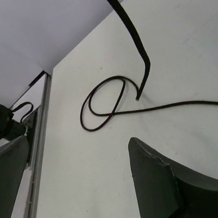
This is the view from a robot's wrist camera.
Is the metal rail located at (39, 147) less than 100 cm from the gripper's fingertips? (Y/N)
Y
